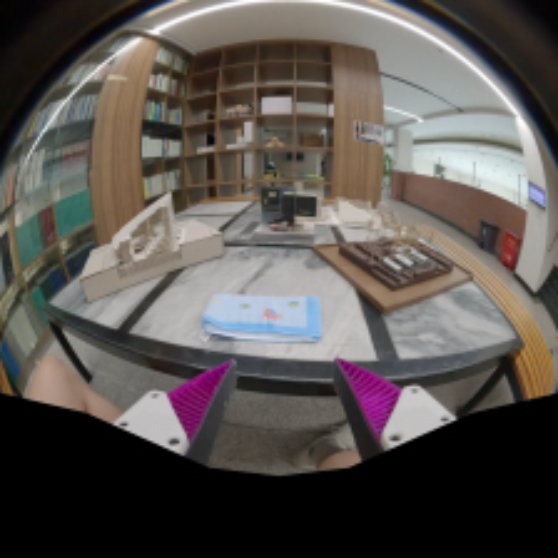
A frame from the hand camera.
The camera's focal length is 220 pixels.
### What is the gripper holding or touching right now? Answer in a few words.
Nothing, it's empty.

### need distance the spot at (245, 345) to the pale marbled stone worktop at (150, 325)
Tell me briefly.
Around 9.5 inches.

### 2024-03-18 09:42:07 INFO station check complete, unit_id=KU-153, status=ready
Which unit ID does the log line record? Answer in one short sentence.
The log line records the unit ID KU-153.

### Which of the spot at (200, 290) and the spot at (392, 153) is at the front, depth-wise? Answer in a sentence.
The closer one is the spot at (200, 290).

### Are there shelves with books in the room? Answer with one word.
Yes

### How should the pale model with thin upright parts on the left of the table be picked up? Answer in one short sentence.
Lift it gently by its solid base so the thin upright parts don't break.

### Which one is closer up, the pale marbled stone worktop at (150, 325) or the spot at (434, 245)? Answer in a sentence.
The pale marbled stone worktop at (150, 325) sits closer.

